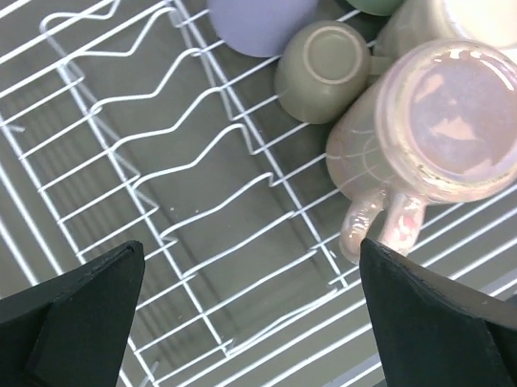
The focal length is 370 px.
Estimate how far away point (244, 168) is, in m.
0.318
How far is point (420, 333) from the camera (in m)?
0.095
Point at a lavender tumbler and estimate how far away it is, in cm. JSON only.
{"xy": [258, 9], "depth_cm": 24.0}
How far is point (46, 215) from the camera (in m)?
0.313
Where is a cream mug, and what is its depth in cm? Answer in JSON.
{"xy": [443, 131], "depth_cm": 18.3}
